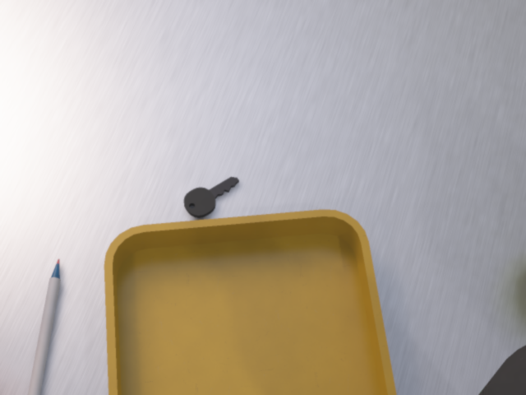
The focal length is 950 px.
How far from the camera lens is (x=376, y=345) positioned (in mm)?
567

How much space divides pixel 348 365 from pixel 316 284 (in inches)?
2.23

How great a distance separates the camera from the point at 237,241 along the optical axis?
2.023ft

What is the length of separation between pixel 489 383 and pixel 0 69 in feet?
1.434

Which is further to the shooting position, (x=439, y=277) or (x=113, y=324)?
(x=439, y=277)

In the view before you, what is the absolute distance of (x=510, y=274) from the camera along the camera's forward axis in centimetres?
61.4

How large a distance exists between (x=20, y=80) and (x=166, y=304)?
205 millimetres

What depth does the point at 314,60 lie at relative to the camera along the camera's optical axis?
69.1 cm

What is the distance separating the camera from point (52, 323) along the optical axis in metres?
0.585

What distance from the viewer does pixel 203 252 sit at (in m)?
0.612

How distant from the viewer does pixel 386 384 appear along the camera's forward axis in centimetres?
54.9

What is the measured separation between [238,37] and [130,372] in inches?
10.41

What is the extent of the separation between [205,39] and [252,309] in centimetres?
21.6

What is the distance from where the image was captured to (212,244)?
61.5cm

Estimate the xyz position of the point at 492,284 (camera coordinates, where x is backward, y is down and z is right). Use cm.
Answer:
(-61.1, 5.6, 14.8)

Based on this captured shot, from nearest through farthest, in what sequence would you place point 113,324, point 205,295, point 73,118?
point 113,324, point 205,295, point 73,118

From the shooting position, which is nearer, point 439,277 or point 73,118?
point 439,277

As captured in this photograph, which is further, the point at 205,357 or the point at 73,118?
the point at 73,118

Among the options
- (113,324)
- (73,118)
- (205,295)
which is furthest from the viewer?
(73,118)

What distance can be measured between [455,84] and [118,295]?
0.285 metres

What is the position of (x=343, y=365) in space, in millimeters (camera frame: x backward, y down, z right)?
(-579, 103, 49)

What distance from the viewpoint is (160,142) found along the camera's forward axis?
0.654 metres

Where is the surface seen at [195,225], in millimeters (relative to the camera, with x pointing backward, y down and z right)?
(-594, 18, -43)
